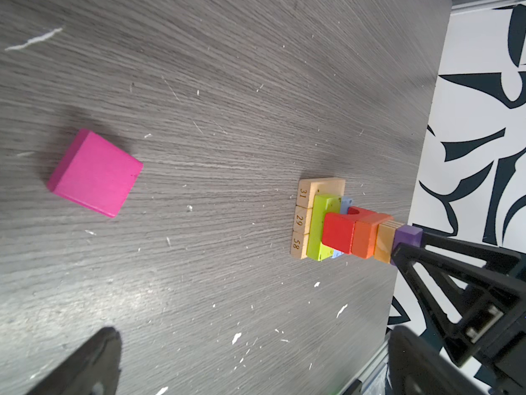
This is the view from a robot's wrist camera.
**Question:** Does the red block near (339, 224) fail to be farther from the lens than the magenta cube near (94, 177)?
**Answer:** no

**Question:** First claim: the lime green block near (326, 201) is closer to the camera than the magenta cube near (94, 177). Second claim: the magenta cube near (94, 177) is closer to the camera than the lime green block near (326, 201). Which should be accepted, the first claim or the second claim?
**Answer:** the second claim

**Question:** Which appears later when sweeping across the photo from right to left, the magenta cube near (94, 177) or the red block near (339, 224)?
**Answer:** the magenta cube

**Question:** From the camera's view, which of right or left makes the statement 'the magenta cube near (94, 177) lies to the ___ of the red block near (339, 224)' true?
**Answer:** left

